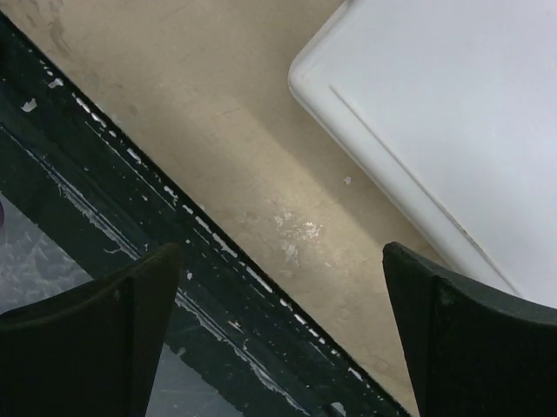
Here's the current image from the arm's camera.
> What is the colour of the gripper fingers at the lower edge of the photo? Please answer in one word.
Black
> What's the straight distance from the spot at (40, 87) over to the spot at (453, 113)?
27.7 centimetres.
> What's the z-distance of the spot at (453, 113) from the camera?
14.5 centimetres.
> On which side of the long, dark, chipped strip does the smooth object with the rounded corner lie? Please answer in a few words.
To its right
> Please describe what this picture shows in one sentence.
The picture shows a close view from above, past two black gripper fingers, of a scuffed beige surface with a white object with a rounded corner at the upper right and a dark strip with chipped paint running diagonally across the lower left.
